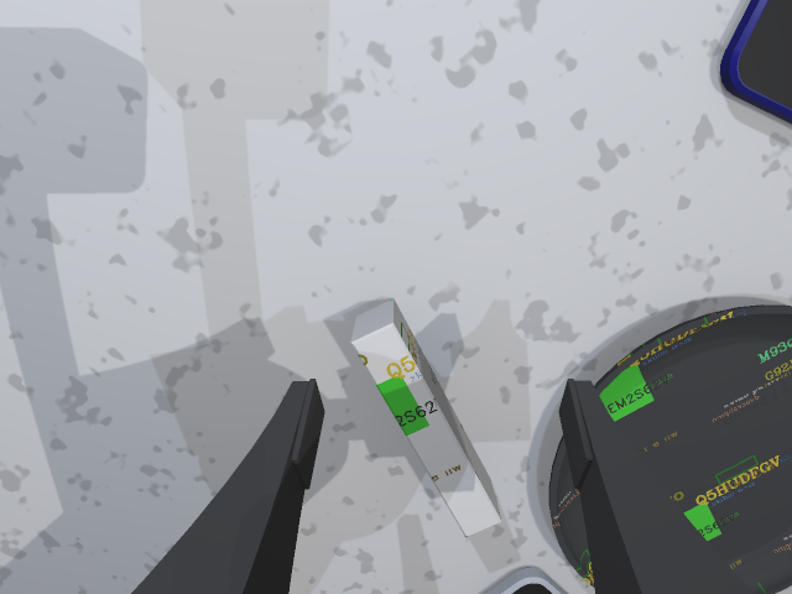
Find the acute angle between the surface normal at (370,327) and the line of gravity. 89°.
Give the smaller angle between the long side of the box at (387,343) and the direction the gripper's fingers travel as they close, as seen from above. 65°.
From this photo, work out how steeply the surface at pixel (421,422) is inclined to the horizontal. 0°.
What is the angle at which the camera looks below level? 71°.
